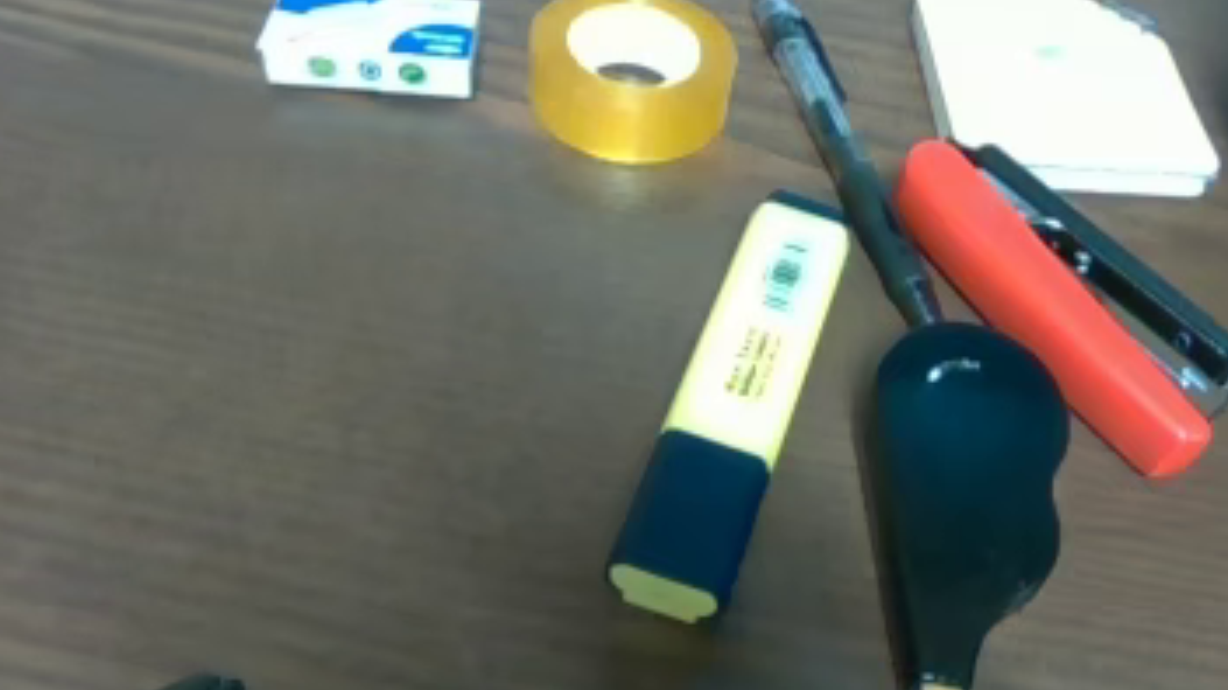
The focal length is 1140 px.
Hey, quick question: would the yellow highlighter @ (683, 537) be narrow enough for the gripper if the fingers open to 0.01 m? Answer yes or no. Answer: no
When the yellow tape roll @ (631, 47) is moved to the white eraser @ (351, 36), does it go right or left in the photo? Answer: left
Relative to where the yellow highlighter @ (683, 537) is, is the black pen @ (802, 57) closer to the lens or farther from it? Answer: farther
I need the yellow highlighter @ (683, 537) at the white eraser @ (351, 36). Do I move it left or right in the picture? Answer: left
